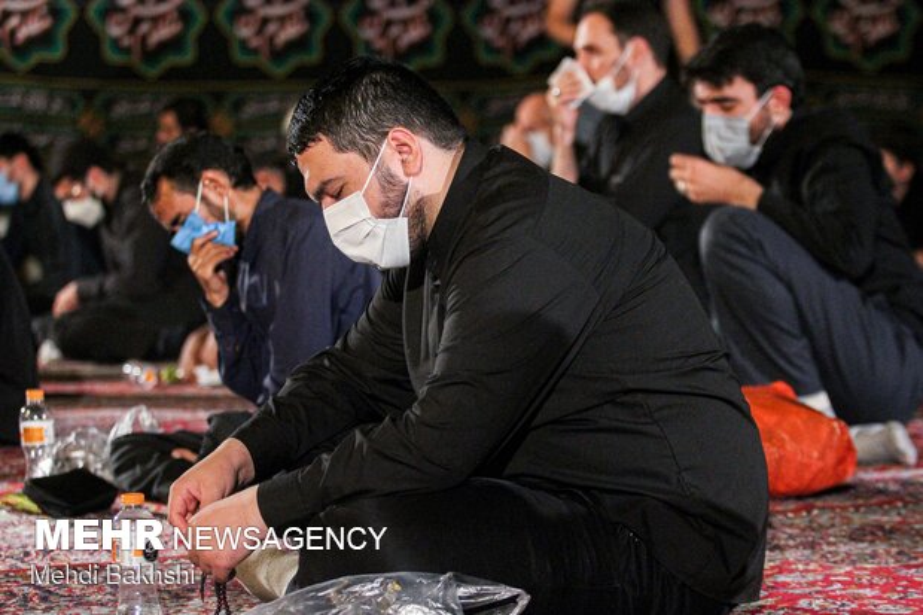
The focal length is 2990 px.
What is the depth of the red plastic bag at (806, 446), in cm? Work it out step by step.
Endpoints: (779, 381), (809, 495)
Physical size ≈ 23.9 cm
Size in pixels = √((809 - 779)² + (495 - 381)²) = 118 px
Distance = focal length × physical size / size in pixels = 2990 × 23.9 / 118 = 605.6 cm
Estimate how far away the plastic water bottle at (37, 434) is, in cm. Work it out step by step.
Endpoints: (33, 388), (41, 477)
Physical size ≈ 19.9 cm
Size in pixels = √((41 - 33)² + (477 - 388)²) = 89 px
Distance = focal length × physical size / size in pixels = 2990 × 19.9 / 89 = 668.6 cm
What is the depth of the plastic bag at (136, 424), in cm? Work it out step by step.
Endpoints: (107, 439), (159, 424)
Physical size ≈ 13.0 cm
Size in pixels = √((159 - 107)² + (439 - 424)²) = 54 px
Distance = focal length × physical size / size in pixels = 2990 × 13.0 / 54 = 719.8 cm
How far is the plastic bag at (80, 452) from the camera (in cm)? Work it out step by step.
Endpoints: (54, 452), (108, 452)
Physical size ≈ 12.6 cm
Size in pixels = 108 - 54 = 54 px
Distance = focal length × physical size / size in pixels = 2990 × 12.6 / 54 = 697.7 cm
